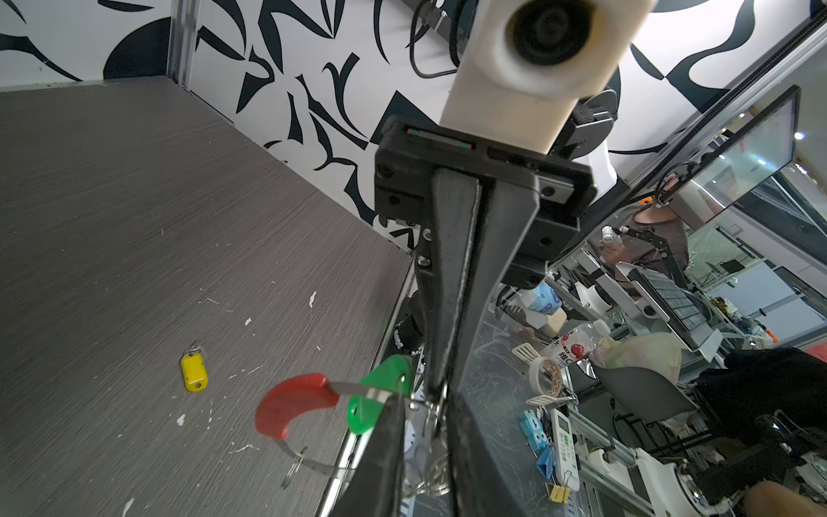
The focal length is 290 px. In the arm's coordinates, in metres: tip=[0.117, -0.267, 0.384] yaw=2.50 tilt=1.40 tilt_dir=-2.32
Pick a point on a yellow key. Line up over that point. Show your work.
Yellow key: pixel (194, 372)
Where the gripper would land: (421, 414)
Gap right in the picture ~ -0.113 m
Gap up in the picture ~ 0.156 m
Picture right, in the arm's axes = (cos(yaw), sin(yaw)) = (cos(2.50), sin(2.50)) = (-0.801, 0.598)
Picture up, in the arm's axes = (-sin(yaw), cos(yaw)) = (-0.598, -0.801)
Move = gap right * picture right + gap up * picture up = -0.113 * (-0.801, 0.598) + 0.156 * (-0.598, -0.801) = (-0.003, -0.193) m
Target = tip + move = (0.117, -0.267) + (-0.003, -0.193) = (0.114, -0.460) m
Length of the move = sqrt((-0.003)**2 + (-0.193)**2) = 0.193 m
Already lined up (within 0.02 m)? 0.193 >= 0.02, so no
